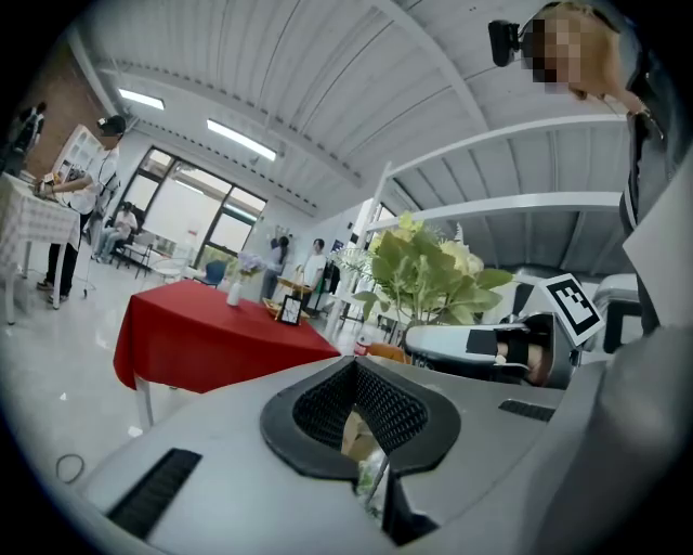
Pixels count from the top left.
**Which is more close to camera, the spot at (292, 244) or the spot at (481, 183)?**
The nearer one is the spot at (481, 183).

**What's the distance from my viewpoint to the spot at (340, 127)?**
Roughly 1.64 m from the viewpoint.

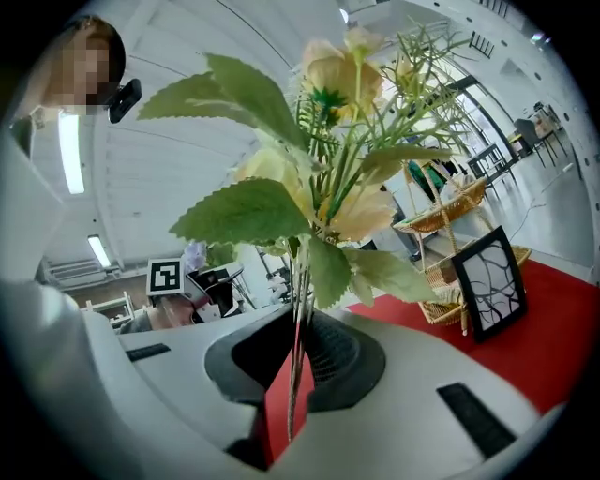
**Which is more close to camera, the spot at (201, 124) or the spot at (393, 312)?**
The nearer one is the spot at (393, 312).

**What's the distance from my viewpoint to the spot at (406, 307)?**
Roughly 0.32 m from the viewpoint.

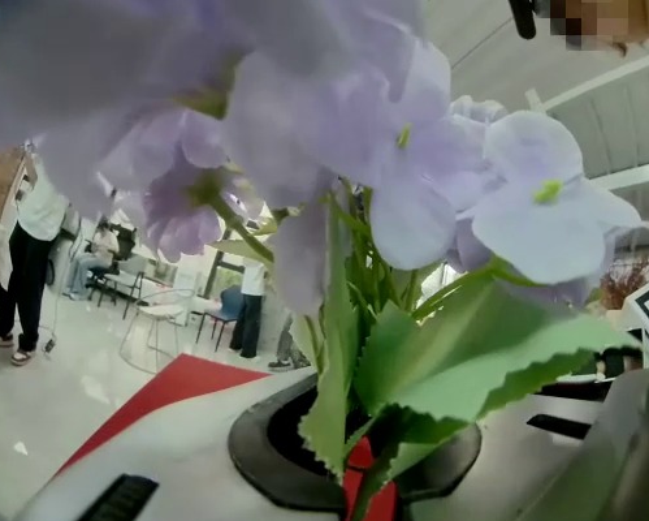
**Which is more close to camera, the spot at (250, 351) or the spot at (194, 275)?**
The nearer one is the spot at (250, 351).

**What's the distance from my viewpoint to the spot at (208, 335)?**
Roughly 2.52 m from the viewpoint.

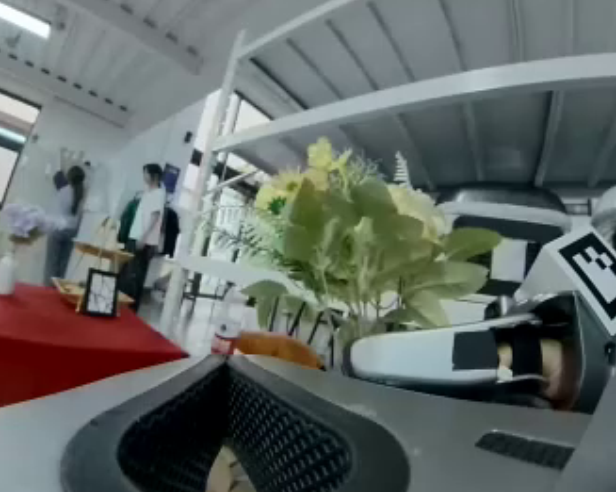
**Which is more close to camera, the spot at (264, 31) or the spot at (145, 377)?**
The nearer one is the spot at (145, 377).

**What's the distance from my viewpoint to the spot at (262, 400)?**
Roughly 0.09 m from the viewpoint.

